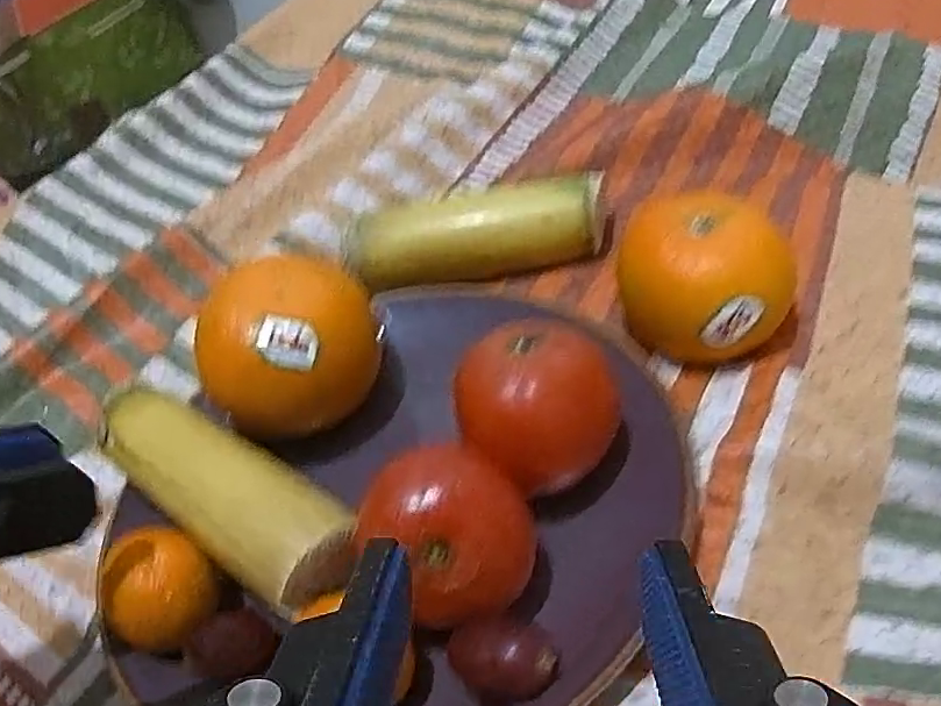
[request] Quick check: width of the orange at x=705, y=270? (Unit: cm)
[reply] It measures about 6.0 cm.
